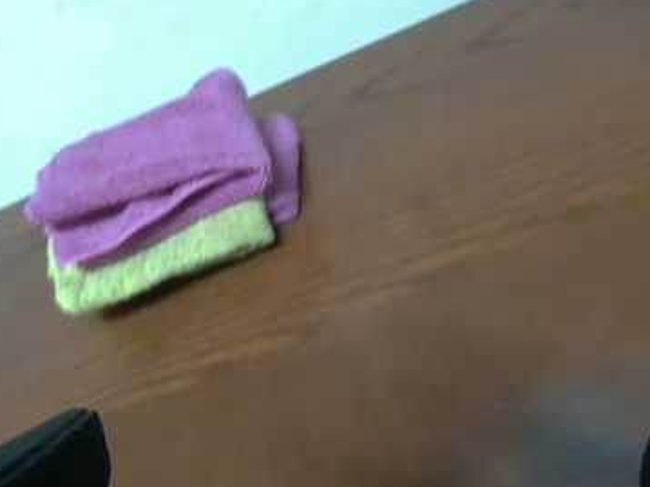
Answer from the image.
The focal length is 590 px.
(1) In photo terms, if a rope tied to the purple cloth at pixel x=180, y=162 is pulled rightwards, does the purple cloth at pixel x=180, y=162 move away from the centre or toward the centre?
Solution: Toward the centre
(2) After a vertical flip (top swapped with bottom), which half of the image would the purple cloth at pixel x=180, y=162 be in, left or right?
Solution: Left
